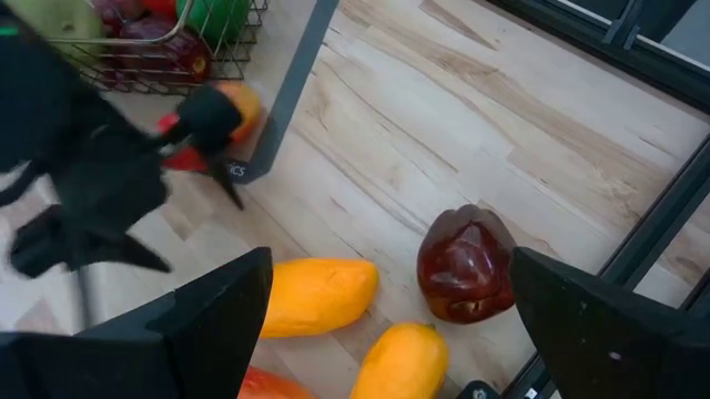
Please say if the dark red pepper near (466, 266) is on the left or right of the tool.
right

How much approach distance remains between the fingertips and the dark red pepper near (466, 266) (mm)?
111 millimeters

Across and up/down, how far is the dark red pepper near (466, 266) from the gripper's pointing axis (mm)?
61 millimeters to the right, 67 millimeters down

